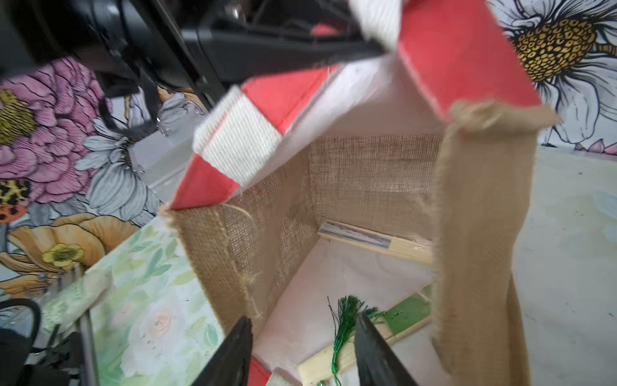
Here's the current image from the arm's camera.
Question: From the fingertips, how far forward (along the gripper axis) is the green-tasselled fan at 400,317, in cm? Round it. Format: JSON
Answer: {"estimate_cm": 11}

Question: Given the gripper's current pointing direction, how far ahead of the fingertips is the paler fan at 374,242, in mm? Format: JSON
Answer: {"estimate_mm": 200}

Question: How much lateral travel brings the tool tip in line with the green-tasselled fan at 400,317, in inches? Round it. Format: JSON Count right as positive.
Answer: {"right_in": 4}

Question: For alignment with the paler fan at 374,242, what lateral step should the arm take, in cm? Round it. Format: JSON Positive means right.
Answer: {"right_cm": 10}

